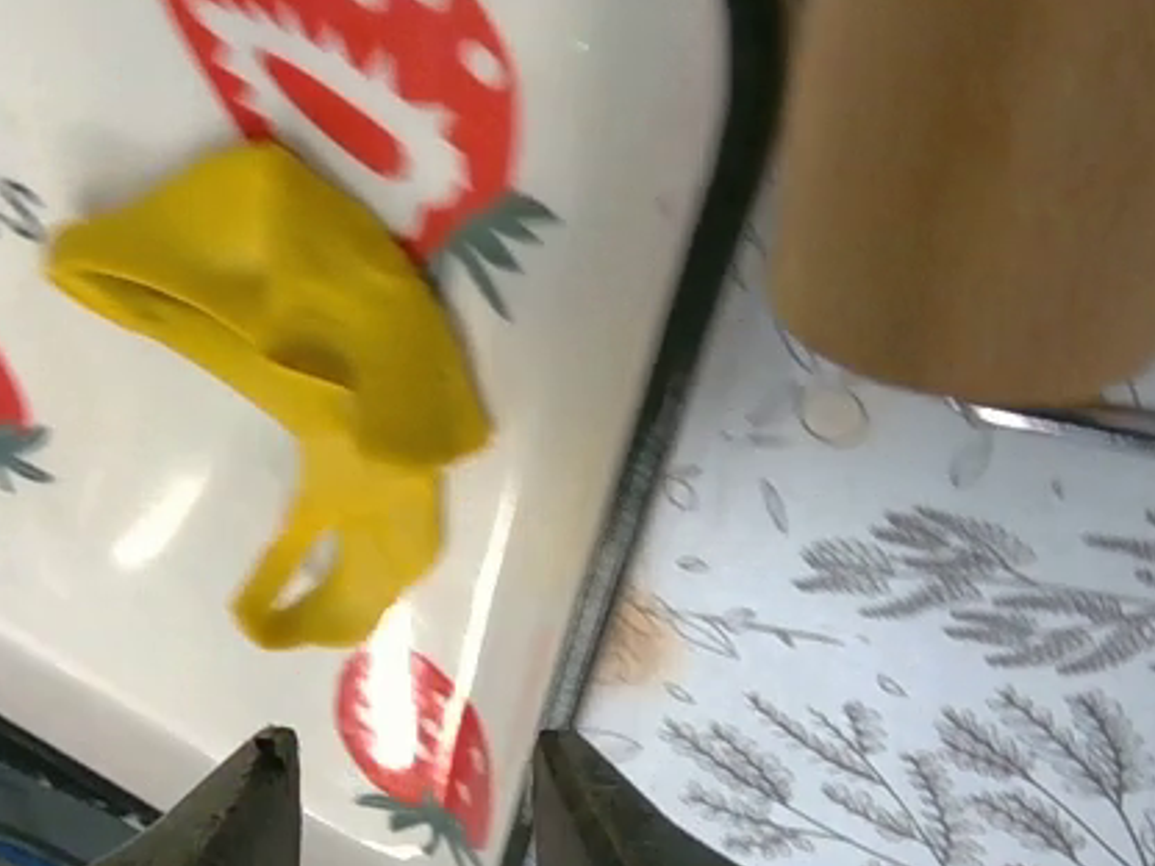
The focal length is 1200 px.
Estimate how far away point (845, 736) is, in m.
0.199
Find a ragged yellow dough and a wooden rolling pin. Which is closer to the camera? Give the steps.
Ragged yellow dough: at (242, 265), depth ~ 18.5 cm
Wooden rolling pin: at (1045, 59), depth ~ 9.3 cm
Depths: 9.3 < 18.5
Closer to the camera: wooden rolling pin
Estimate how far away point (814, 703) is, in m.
0.197
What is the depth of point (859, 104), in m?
0.102
